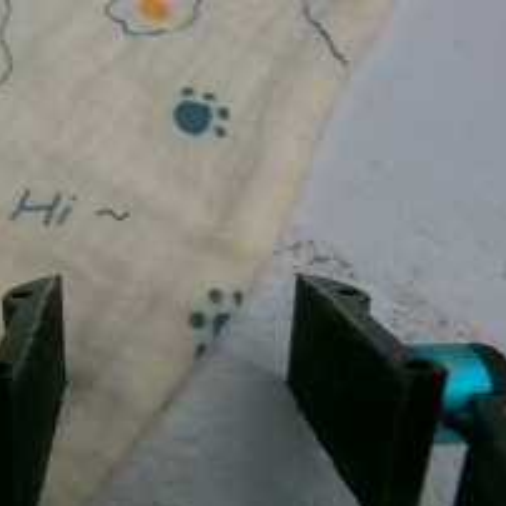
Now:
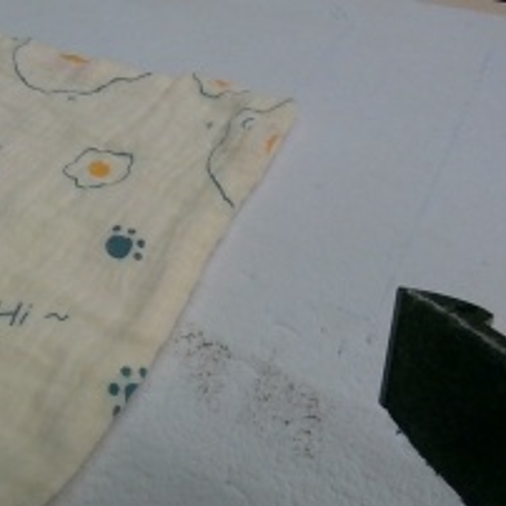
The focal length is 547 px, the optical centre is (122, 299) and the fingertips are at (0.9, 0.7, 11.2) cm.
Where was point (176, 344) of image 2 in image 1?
[278, 257]
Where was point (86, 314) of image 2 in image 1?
[154, 212]
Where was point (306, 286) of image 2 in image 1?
[453, 182]
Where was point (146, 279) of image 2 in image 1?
[235, 164]
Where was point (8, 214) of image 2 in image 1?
[33, 68]
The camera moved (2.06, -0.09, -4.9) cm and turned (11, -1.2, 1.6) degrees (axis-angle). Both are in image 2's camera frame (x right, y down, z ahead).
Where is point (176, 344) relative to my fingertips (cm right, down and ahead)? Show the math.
Match in image 1: (278, 257)
Lens distortion: small
With the camera's turn undone = (278, 257) rotated by (-11, 1.2, -1.6) degrees = (291, 358)
Parallax in x = 291 - 176 = 115 px
Pixels from centre = 291 - 122 = 169 px
Depth = (focal length × move right - pixels from centre × move ahead) / parallax = (547 × 2.06 - 169 × (-4.9)) / 115 = (1126.82 - (-828.1)) / 115 = 1954.92 / 115 = 17.0 cm
Right of the camera = (x - centre x) × depth / focal length = (176 - 122) × 17.0 / 547 = 1.7 cm
Down from the camera = (y - centre y) × depth / focal length = (344 - 299) × 17.0 / 547 = 1.4 cm
From the fingertips = (right, down, depth) - fingertips = (1.7, 1.4, 17.0) - (0.9, 0.7, 11.2) = (0.8, 0.7, 5.8) cm
Would closing now pinch that exact spot? no
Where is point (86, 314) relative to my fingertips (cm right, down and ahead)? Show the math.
Match in image 1: (154, 212)
Lens distortion: small
With the camera's turn undone = (154, 212) rotated by (-11, 1.2, -1.6) degrees = (164, 317)
Parallax in x = 164 - 86 = 78 px
Pixels from centre = 164 - 122 = 42 px
Depth = (focal length × move right - pixels from centre × move ahead) / parallax = (547 × 2.06 - 42 × (-4.9)) / 78 = (1126.82 - (-205.8)) / 78 = 1332.62 / 78 = 17.1 cm
Right of the camera = (x - centre x) × depth / focal length = (86 - 122) × 17.1 / 547 = -1.1 cm
Down from the camera = (y - centre y) × depth / focal length = (314 - 299) × 17.1 / 547 = 0.5 cm
From the fingertips = (right, down, depth) - fingertips = (-1.1, 0.5, 17.1) - (0.9, 0.7, 11.2) = (-2.0, -0.2, 5.9) cm
Would closing now pinch that exact spot? no
